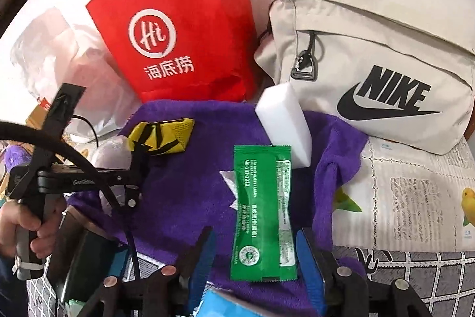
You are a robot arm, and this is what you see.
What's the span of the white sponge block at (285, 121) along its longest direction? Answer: I make the white sponge block at (285, 121) about 0.089 m.
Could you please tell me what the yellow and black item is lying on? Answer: The purple towel
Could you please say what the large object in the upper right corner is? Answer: A beige Nike bag
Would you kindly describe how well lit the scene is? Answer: The scene is brightly lit, and the main objects are easy to see.
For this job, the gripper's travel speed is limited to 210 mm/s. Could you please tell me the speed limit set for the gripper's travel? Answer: 210 mm/s
